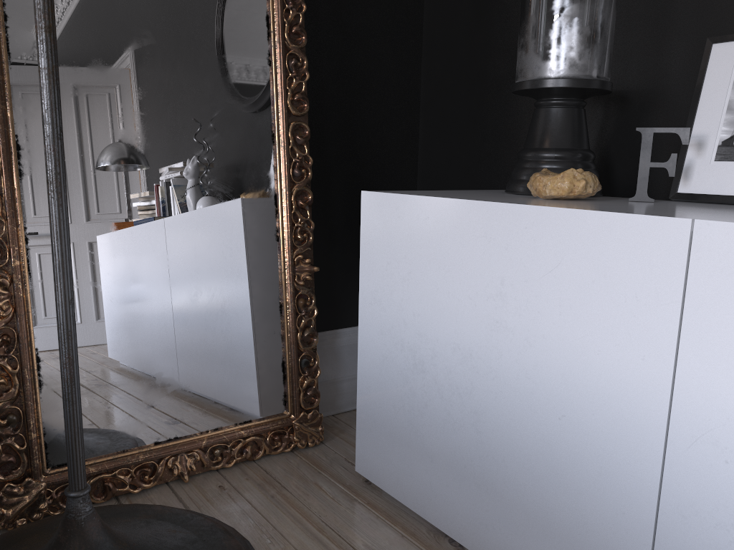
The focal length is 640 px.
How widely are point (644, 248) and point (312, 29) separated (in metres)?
1.51

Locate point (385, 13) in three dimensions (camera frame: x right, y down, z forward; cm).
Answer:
(7, -101, 233)

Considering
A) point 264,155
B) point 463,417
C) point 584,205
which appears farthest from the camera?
point 264,155

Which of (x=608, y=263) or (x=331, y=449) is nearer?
(x=608, y=263)

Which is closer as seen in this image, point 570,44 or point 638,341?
point 638,341

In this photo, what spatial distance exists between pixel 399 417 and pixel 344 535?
34 centimetres

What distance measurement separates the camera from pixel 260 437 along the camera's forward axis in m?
2.06

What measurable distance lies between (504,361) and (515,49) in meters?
1.20

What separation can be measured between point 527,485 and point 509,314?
37 cm

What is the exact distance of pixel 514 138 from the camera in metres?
2.14

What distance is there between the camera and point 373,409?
1.81m

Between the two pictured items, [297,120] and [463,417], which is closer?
[463,417]

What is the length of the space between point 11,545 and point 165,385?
55 centimetres

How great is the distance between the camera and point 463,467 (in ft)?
5.00

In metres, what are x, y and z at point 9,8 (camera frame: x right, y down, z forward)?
(-0.88, -0.69, 1.57)

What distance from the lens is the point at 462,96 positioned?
7.58 feet

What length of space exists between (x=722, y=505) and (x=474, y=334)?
59 centimetres

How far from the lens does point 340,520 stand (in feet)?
5.69

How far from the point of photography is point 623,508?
1.18 meters

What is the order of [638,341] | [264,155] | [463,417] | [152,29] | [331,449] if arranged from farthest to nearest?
[331,449] > [264,155] > [152,29] > [463,417] > [638,341]

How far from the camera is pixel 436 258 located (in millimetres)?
1531

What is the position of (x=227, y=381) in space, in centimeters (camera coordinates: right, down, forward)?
(-44, 29, 200)

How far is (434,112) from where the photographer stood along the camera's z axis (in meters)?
2.44
